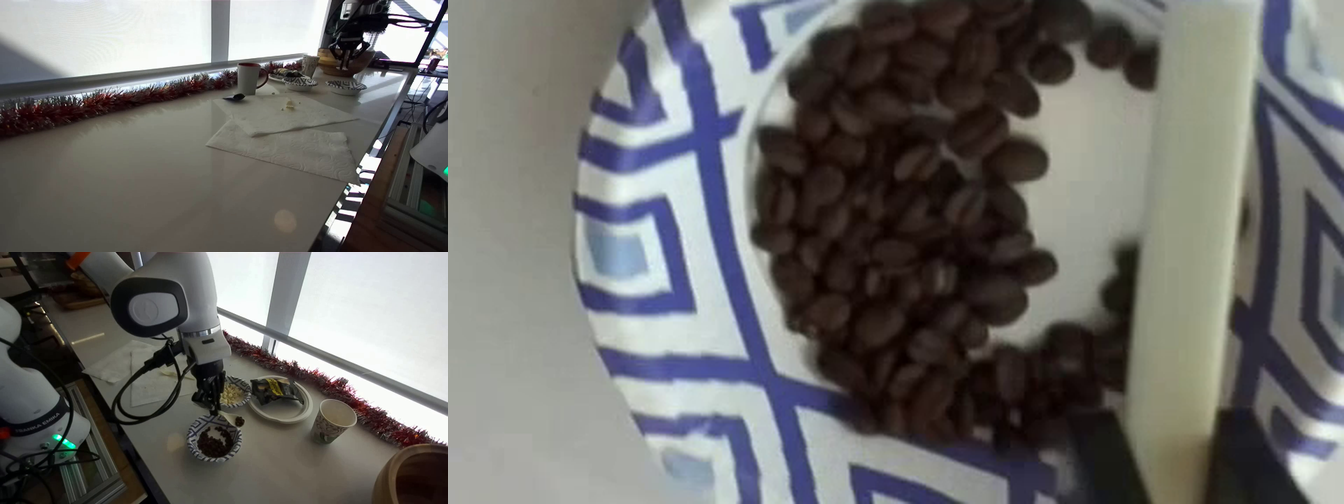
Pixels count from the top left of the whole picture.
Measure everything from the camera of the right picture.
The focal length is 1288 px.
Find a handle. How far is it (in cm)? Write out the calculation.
Pixel: (1193, 231)
Opposite edges: (1136, 294), (1232, 305)
Apparent size = √((1232 - 1136)² + (305 - 294)²) = 97 px
True size ≈ 1.1 cm
Depth = focal length · true size / apparent size = 1288 · 1.1 / 97 = 14.6 cm
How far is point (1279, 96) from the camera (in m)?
0.214
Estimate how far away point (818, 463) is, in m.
0.267
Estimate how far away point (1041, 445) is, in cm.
26.8
